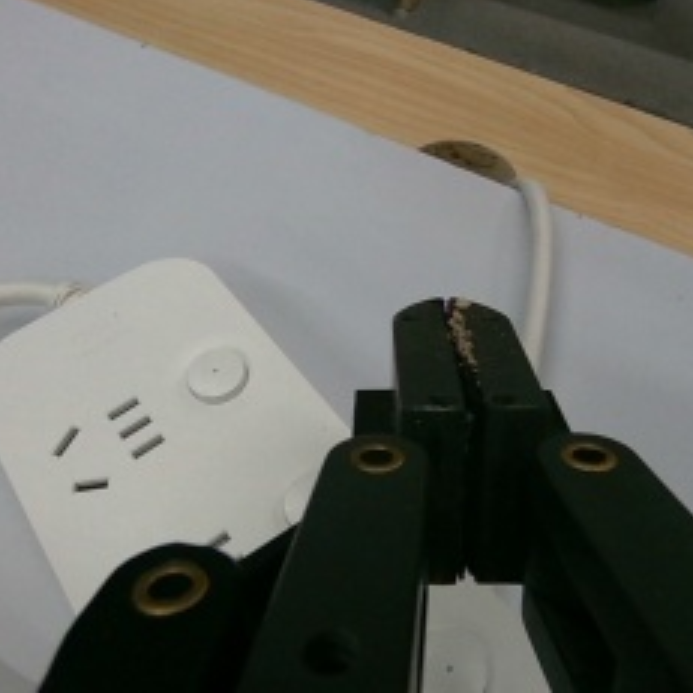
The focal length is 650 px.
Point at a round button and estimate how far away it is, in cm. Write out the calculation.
Location: (217, 373)
Endpoints: (187, 376), (247, 376)
Apparent size = 247 - 187 = 60 px
Physical size: about 1.5 cm
Distance = focal length * physical size / apparent size = 650 * 1.5 / 60 = 16.2 cm
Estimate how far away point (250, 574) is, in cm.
6.3
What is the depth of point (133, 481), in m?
0.14
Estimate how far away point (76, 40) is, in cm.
28.9
